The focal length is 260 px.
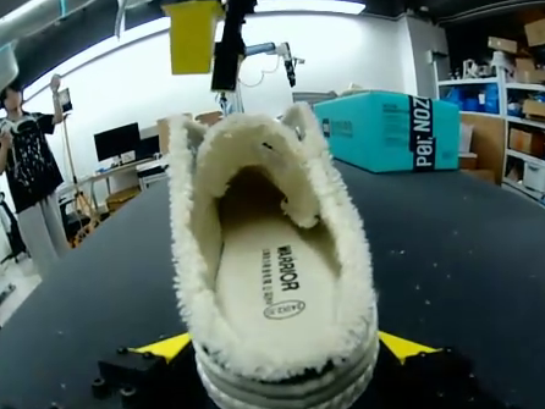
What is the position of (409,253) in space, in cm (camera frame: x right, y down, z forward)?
(10.3, 3.4, 17.1)

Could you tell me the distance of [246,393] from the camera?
0.056 m

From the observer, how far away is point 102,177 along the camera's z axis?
2535 millimetres

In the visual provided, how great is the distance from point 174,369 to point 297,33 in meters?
3.648

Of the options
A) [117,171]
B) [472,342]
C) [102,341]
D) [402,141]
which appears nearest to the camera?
[472,342]

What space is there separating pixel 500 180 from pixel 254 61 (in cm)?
290.9

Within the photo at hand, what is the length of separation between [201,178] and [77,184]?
2919mm

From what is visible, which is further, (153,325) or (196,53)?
(153,325)

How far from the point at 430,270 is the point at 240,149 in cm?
14.3

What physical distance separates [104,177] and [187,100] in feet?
4.473

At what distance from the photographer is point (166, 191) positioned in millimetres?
495

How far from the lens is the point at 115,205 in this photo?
8.444 ft

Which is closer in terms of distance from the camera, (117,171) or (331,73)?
(117,171)

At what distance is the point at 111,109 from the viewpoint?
279.7 cm

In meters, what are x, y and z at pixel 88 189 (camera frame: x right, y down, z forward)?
(-2.235, -0.264, 2.547)

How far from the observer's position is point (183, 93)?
2.895 metres

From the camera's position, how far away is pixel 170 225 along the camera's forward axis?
0.963 ft

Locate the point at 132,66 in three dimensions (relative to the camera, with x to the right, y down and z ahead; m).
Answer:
(-1.852, -1.911, 2.699)

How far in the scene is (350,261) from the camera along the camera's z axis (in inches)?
3.04

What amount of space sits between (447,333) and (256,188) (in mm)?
133

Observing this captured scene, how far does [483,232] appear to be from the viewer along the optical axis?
0.184 meters

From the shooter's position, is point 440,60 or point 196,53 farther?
point 440,60

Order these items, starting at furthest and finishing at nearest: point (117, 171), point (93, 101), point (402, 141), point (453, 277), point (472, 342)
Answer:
point (93, 101), point (117, 171), point (402, 141), point (453, 277), point (472, 342)
